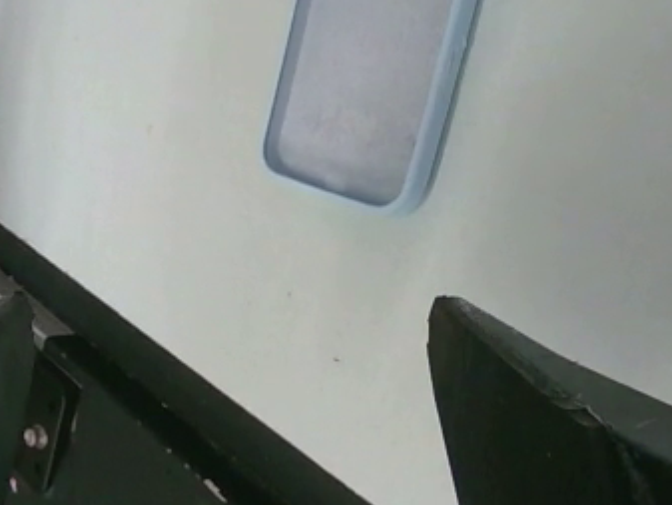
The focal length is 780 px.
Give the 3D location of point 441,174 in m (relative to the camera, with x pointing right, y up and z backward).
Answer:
(0.037, 0.028, -0.282)

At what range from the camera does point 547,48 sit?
25.8cm

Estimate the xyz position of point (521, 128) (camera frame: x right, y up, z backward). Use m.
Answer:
(0.060, 0.041, -0.264)

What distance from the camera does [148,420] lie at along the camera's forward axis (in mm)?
383

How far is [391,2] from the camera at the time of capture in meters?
0.292

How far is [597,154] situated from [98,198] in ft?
0.851

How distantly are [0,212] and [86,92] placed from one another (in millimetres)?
114

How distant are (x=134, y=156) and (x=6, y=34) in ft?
0.511

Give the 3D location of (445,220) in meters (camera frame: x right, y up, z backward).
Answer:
(0.038, 0.011, -0.281)

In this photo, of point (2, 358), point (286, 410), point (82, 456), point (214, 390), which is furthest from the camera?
point (82, 456)

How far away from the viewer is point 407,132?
0.289 m

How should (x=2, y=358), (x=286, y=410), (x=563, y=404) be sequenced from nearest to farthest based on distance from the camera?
(x=563, y=404), (x=2, y=358), (x=286, y=410)

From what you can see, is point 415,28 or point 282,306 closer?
point 415,28

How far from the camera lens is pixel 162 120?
1.226ft

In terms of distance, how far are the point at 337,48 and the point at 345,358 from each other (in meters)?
0.121

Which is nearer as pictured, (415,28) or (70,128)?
(415,28)

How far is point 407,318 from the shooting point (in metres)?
0.291

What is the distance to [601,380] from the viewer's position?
10.7 centimetres

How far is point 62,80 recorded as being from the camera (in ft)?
1.399

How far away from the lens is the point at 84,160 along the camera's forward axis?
41.4 centimetres

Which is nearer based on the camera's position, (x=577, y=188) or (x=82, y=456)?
(x=577, y=188)

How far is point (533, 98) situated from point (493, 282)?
6.2 cm

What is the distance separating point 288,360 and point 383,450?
5.5 cm
